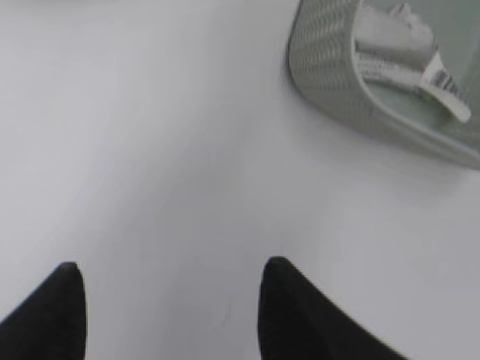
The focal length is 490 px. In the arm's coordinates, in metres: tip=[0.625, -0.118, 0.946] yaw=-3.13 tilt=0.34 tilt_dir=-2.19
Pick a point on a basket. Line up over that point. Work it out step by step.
Basket: at (458, 1)
Spot straight below the gripper: (111, 194)
Gap right in the image ≈ 0.223 m
Gap up in the image ≈ 0.116 m
Image right, in the arm's axes = (cos(yaw), sin(yaw)) = (cos(-3.13), sin(-3.13)) = (-1.000, -0.012)
Image up, in the arm's axes = (-sin(yaw), cos(yaw)) = (0.012, -1.000)
Move = gap right × image right + gap up × image up = 0.223 × (-1.000, -0.012) + 0.116 × (0.012, -1.000) = (-0.222, -0.119) m
Target = tip + move = (0.625, -0.118) + (-0.222, -0.119) = (0.403, -0.237) m
Length of the move = √((-0.222)² + (-0.119)²) = 0.252 m
Lined up to begin with (within 0.02 m)? 0.252 ≥ 0.02, so no
